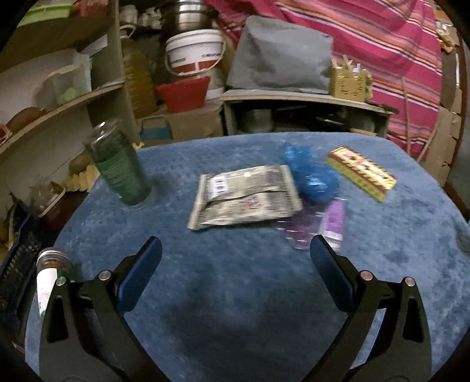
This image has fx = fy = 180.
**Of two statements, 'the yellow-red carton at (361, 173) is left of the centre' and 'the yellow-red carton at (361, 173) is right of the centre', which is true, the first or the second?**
The second

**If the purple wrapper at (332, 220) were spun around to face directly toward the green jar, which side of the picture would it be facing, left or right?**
Left

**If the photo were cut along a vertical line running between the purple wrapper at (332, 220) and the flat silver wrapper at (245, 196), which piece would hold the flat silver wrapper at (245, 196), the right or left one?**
Left

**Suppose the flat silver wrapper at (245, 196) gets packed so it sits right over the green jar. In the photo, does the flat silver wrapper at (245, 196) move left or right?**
Left

